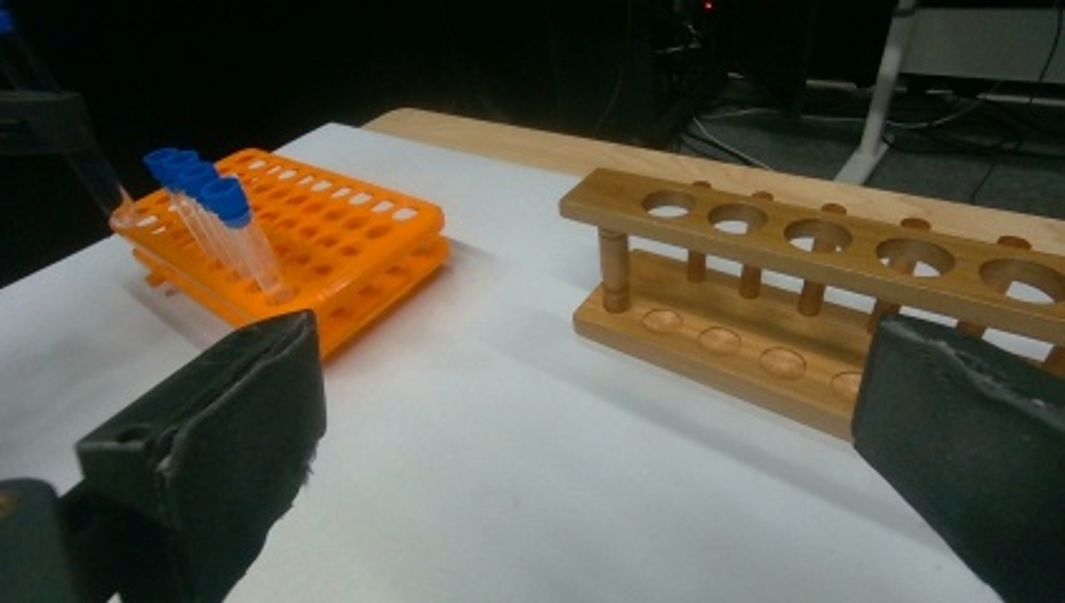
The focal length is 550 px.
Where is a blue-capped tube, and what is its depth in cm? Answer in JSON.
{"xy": [224, 194], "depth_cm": 23.6}
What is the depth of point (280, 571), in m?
0.223
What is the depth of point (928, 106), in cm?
167.6
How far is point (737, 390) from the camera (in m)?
0.251
